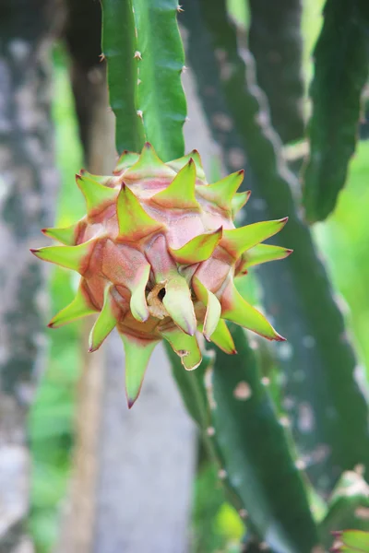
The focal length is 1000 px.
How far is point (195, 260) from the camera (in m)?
0.408
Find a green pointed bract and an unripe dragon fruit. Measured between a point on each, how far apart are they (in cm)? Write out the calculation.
Green pointed bract: at (136, 364), depth ≈ 42.5 cm
Unripe dragon fruit: at (160, 259), depth ≈ 41.0 cm
Offset across the image ≈ 4.6 cm
Depth offset = 42.5 − 41.0 = 1.5 cm
Total distance = √(offset across the image² + depth offset²) = √(4.6² + 1.5²) = 4.8 cm
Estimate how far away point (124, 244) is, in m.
0.415
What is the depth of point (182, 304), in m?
0.393
